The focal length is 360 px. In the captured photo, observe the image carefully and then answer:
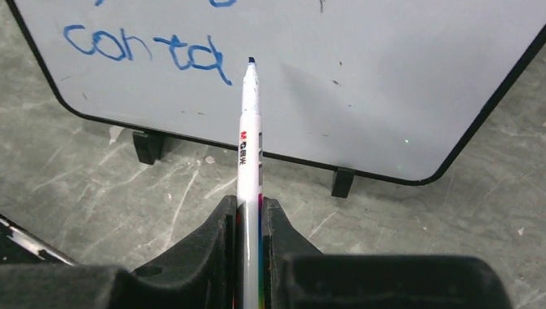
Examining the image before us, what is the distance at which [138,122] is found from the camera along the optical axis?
0.27 meters

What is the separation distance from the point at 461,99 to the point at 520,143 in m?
0.14

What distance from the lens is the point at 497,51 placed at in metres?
0.18

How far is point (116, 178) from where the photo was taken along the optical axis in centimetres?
30.4

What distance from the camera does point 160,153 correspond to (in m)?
0.30

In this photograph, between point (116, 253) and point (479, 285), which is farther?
point (116, 253)

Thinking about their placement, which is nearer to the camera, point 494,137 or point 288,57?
point 288,57

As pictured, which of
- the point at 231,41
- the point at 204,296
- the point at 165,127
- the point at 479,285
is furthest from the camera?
the point at 165,127

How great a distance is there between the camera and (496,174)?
298mm

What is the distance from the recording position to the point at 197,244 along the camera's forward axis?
0.304ft

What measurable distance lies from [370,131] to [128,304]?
22.0 centimetres

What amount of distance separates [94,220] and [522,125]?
0.38 m

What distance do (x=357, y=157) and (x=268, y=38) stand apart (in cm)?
11.1

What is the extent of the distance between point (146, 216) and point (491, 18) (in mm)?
276

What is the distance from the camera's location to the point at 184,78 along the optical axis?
0.758 ft

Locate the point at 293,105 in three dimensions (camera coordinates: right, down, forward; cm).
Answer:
(1.3, -3.3, 23.7)

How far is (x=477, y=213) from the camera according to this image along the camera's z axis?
296mm

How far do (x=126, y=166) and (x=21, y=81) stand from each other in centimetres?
12.5

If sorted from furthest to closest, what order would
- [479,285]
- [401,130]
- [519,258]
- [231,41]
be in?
[519,258] → [401,130] → [231,41] → [479,285]

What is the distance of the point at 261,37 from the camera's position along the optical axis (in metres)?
0.20

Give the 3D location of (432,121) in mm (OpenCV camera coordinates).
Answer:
(100, -20, 224)

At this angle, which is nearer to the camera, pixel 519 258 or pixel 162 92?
pixel 162 92

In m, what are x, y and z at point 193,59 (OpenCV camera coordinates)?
(-0.049, -0.059, 0.219)
